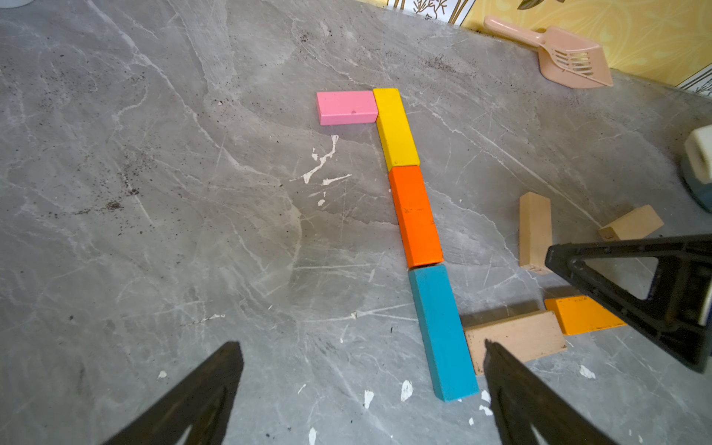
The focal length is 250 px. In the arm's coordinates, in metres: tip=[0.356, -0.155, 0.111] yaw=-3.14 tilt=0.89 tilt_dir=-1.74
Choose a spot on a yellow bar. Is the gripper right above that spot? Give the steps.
Yellow bar: pixel (391, 122)
Where the gripper would land: (330, 344)
Offset right in the picture ≈ 0.053 m
Offset up in the picture ≈ 0.193 m
Picture right, in the arm's axes = (cos(yaw), sin(yaw)) = (cos(-3.14), sin(-3.14)) = (-1.000, -0.002)
Picture up, in the arm's axes = (-sin(yaw), cos(yaw)) = (0.002, -1.000)
Move = offset right × picture right + offset up × picture up = 0.053 × (-1.000, -0.002) + 0.193 × (0.002, -1.000) = (-0.053, -0.193) m
Goal = tip + move = (0.356, -0.155) + (-0.053, -0.193) = (0.303, -0.348) m
Distance to move = √((-0.053)² + (-0.193)²) = 0.200 m
Lined up (within 0.02 m)? 0.200 ≥ 0.02, so no
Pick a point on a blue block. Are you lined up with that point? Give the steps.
Blue block: pixel (453, 377)
Where the gripper would land: (330, 344)
Offset right in the picture ≈ 0.090 m
Offset up in the picture ≈ -0.022 m
Picture right, in the arm's axes = (cos(yaw), sin(yaw)) = (cos(-3.14), sin(-3.14)) = (-1.000, -0.002)
Picture up, in the arm's axes = (-sin(yaw), cos(yaw)) = (0.002, -1.000)
Move = offset right × picture right + offset up × picture up = 0.090 × (-1.000, -0.002) + (-0.022) × (0.002, -1.000) = (-0.090, 0.022) m
Goal = tip + move = (0.356, -0.155) + (-0.090, 0.022) = (0.266, -0.133) m
Distance to move = √((-0.090)² + 0.022²) = 0.093 m
Lined up (within 0.02 m)? 0.093 ≥ 0.02, so no
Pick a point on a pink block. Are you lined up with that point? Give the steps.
Pink block: pixel (345, 107)
Where the gripper would land: (330, 344)
Offset right in the picture ≈ 0.004 m
Offset up in the picture ≈ 0.202 m
Picture right, in the arm's axes = (cos(yaw), sin(yaw)) = (cos(-3.14), sin(-3.14)) = (-1.000, -0.002)
Picture up, in the arm's axes = (-sin(yaw), cos(yaw)) = (0.002, -1.000)
Move = offset right × picture right + offset up × picture up = 0.004 × (-1.000, -0.002) + 0.202 × (0.002, -1.000) = (-0.004, -0.202) m
Goal = tip + move = (0.356, -0.155) + (-0.004, -0.202) = (0.352, -0.357) m
Distance to move = √((-0.004)² + (-0.202)²) = 0.202 m
Lined up (within 0.02 m)? 0.202 ≥ 0.02, so no
